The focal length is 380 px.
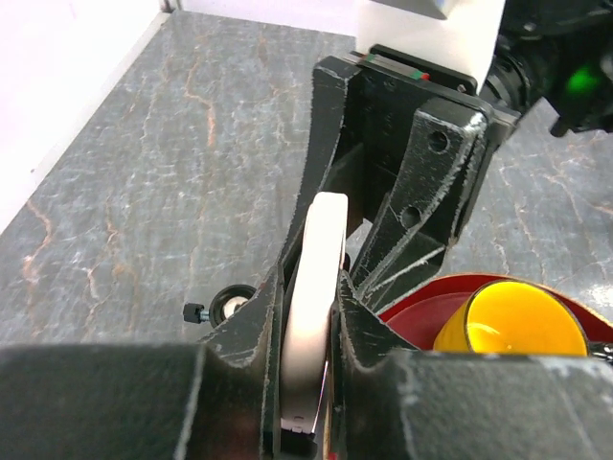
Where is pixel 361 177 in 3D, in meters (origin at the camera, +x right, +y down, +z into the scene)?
(0.026, -0.028, 0.198)

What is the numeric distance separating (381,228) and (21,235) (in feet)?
1.324

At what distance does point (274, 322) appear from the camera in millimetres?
109

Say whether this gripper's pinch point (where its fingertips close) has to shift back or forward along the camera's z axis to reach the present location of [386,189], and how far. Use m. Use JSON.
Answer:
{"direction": "forward", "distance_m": 0.044}

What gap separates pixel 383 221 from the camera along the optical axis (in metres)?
0.160

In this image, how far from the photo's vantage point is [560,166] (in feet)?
1.566

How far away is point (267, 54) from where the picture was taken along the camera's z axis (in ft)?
1.895

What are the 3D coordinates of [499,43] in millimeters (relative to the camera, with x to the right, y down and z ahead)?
(93, -93, 184)

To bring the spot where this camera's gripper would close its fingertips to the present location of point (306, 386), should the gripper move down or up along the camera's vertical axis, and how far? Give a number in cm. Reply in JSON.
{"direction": "down", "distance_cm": 2.3}

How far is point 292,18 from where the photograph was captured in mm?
640

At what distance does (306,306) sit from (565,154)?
52.4 cm

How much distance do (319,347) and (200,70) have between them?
0.546 meters

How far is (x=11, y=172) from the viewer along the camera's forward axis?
1.406 ft

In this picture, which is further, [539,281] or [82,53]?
[82,53]

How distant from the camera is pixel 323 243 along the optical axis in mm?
120

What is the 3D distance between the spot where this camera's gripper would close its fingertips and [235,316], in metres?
0.054

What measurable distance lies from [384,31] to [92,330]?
13.46 inches

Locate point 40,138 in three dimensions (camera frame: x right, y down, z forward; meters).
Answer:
(-0.335, -0.114, 0.458)

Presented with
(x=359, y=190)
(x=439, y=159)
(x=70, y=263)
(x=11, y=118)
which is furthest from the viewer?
(x=11, y=118)

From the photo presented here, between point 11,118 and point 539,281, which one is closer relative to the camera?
point 539,281

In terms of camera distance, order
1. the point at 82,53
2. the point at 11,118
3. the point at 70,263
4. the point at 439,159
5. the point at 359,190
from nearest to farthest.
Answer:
the point at 439,159, the point at 359,190, the point at 70,263, the point at 11,118, the point at 82,53

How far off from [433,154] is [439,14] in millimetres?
47

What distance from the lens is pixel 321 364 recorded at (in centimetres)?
10.1

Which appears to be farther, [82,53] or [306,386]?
[82,53]

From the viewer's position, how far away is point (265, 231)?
40.4 centimetres

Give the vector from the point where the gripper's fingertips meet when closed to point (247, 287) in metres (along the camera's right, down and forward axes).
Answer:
(-0.058, 0.034, 0.197)

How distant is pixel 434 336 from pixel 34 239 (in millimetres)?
413
